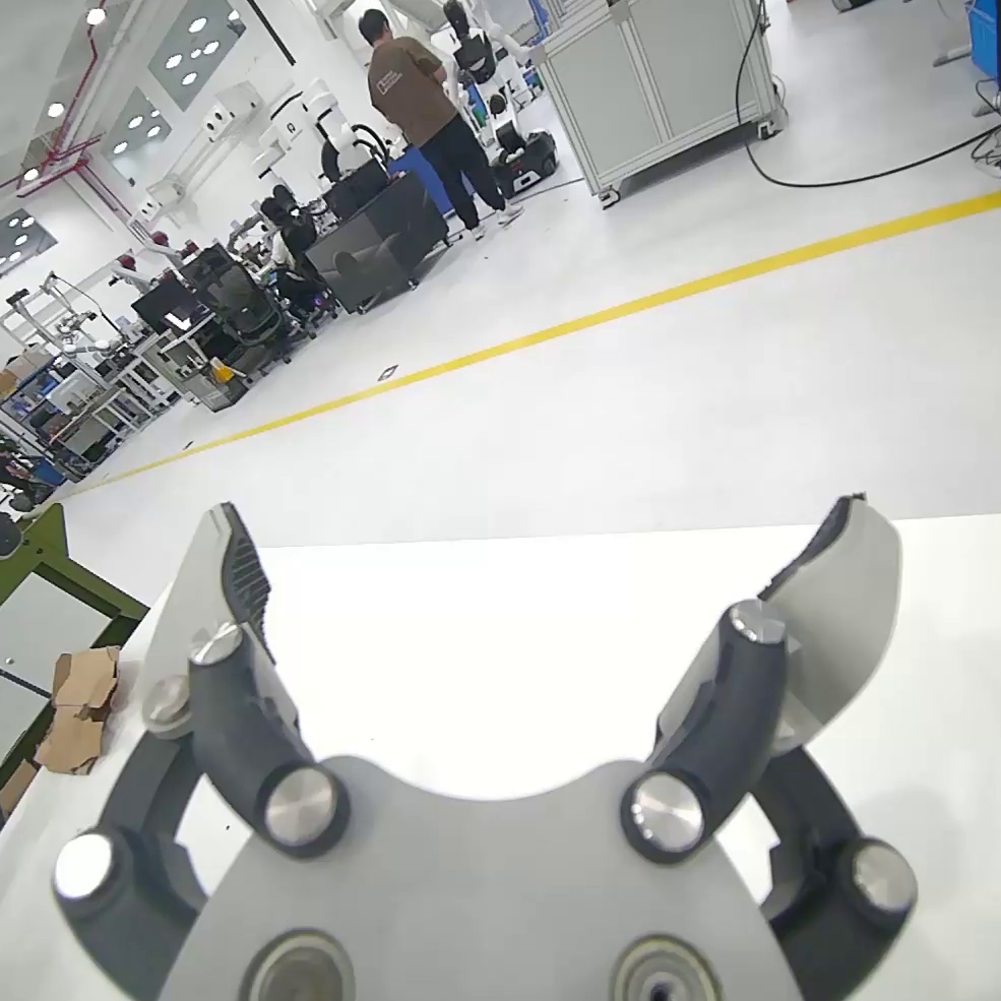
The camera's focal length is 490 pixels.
### If I'm looking through this camera, how far away is the green white cabinet @ column 54, row 609, in cm? Roughly is fine. Return JSON.
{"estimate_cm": 102}

### What distance is there between the carton @ column 78, row 711 and the green white cabinet @ column 54, row 609, in cm? Roughly is fine. Return JSON.
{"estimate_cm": 70}

### Please tell me how long the carton @ column 78, row 711 is. In cm, please. Roughly is fine. Return JSON.
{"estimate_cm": 15}

### How far from the camera would you say the carton @ column 78, row 711 is, in cm? Roughly is fine. Return JSON.
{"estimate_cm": 54}

